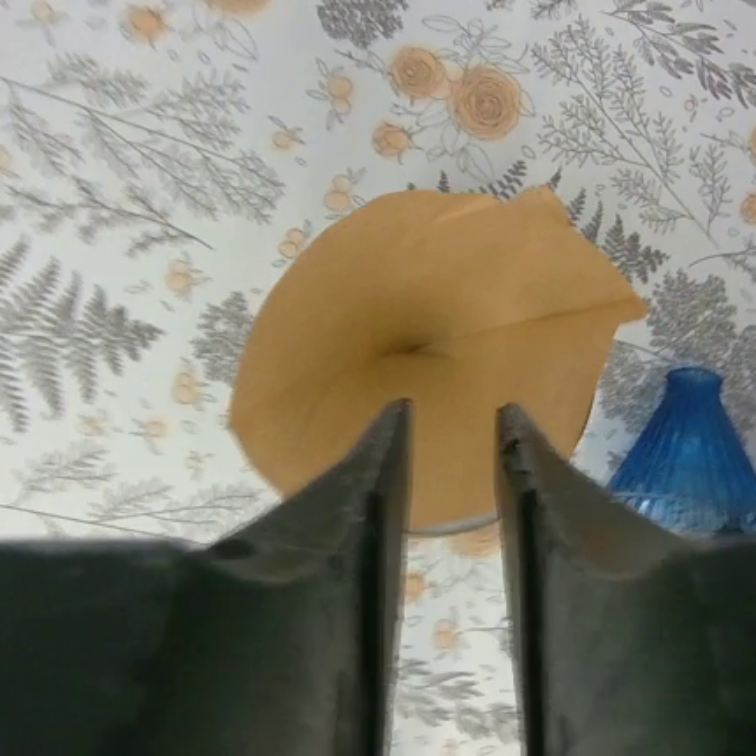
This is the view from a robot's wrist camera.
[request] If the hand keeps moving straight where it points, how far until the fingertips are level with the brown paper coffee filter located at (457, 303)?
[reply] 85mm
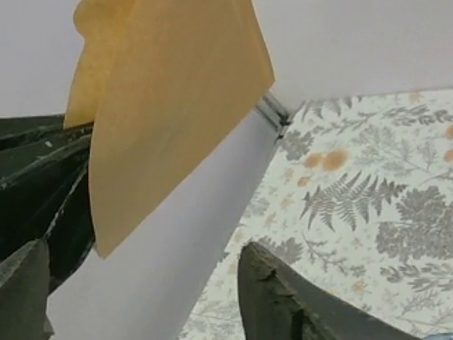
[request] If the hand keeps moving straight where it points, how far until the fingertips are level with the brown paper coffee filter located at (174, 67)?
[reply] 74mm
